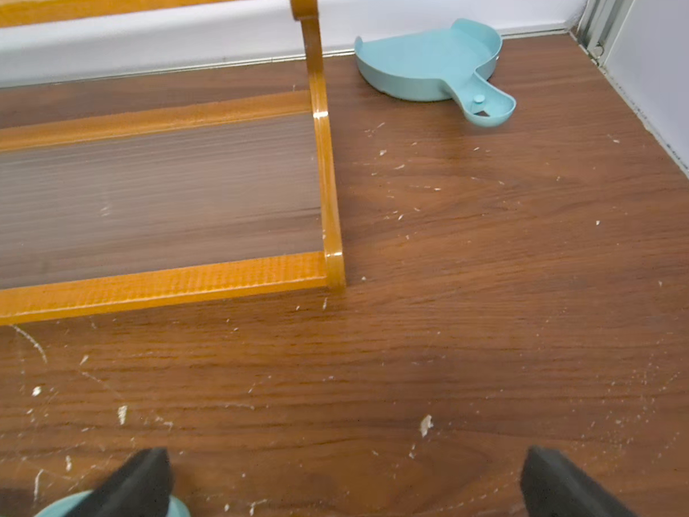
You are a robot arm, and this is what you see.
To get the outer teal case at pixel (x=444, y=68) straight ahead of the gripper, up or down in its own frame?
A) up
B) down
A
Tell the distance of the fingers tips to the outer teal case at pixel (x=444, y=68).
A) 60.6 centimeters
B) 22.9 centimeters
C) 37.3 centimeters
C
